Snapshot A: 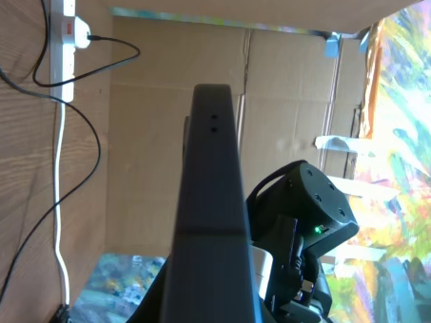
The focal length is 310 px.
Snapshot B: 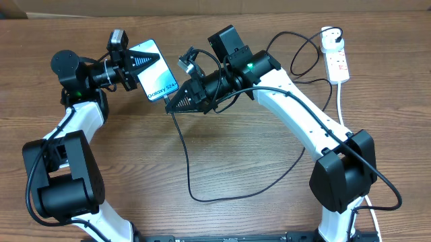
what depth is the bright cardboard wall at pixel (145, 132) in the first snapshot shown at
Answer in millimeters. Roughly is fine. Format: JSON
{"result_mm": 1024}
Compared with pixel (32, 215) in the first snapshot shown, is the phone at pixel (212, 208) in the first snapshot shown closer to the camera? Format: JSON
{"result": true}
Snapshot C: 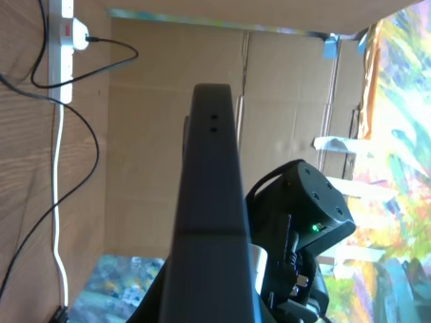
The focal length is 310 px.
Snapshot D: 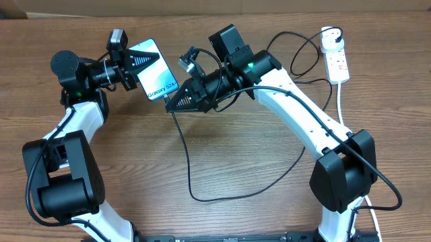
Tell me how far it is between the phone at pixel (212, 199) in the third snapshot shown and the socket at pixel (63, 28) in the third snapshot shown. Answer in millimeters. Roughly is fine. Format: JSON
{"result_mm": 577}
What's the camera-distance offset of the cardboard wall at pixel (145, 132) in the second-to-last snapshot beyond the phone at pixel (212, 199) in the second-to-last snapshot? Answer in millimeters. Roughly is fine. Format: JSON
{"result_mm": 946}
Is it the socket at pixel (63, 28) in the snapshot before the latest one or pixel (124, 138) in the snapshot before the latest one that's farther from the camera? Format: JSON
{"result": "pixel (124, 138) in the snapshot before the latest one"}
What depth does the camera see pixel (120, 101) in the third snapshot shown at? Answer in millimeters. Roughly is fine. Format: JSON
{"result_mm": 1002}
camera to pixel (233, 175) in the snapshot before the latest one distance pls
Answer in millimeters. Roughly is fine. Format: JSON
{"result_mm": 84}
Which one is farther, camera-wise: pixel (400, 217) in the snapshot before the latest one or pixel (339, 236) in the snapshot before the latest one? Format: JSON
{"result": "pixel (400, 217) in the snapshot before the latest one"}
